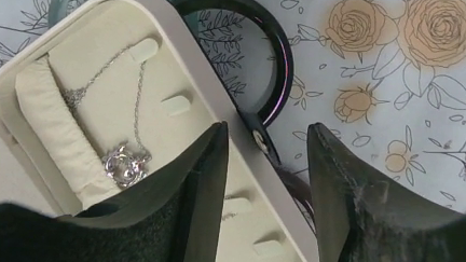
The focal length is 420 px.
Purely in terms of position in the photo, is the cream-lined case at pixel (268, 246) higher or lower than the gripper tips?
lower
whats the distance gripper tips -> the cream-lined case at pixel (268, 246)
about 7.1 centimeters
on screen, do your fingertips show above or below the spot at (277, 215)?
above
